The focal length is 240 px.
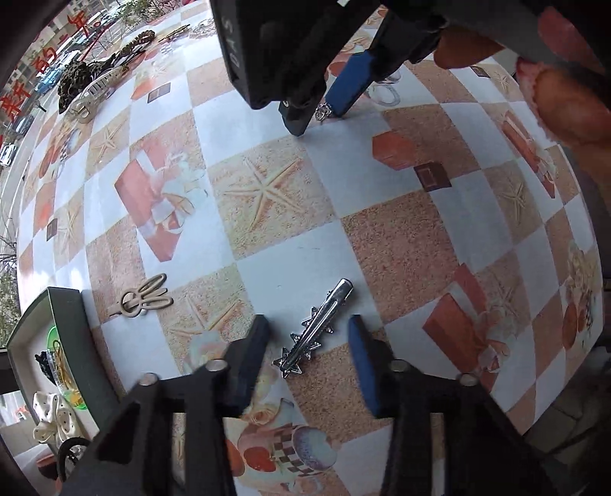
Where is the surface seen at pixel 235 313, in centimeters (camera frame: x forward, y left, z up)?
(12.8, 4.2, -3.0)

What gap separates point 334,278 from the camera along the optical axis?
0.130 meters

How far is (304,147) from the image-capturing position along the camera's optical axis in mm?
139

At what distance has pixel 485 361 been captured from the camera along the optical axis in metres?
0.124

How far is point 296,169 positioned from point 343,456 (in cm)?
19.2

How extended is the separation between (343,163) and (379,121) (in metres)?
0.049

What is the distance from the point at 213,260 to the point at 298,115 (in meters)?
0.096

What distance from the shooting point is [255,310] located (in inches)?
5.05

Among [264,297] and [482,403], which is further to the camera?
[264,297]

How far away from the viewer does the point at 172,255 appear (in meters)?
0.131

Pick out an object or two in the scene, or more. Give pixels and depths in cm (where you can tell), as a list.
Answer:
- dark green jewelry box (66, 336)
- beige rabbit-shaped clip (143, 300): 12.4 cm
- silver star-studded hair clip (313, 330): 12.0 cm

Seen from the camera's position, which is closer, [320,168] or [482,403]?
[482,403]

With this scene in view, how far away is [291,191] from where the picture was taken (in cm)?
13.6

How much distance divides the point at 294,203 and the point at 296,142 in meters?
0.043

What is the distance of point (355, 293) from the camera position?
0.130m

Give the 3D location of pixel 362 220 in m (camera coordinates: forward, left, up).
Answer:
(0.134, -0.032, 0.023)

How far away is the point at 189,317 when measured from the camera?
127 millimetres
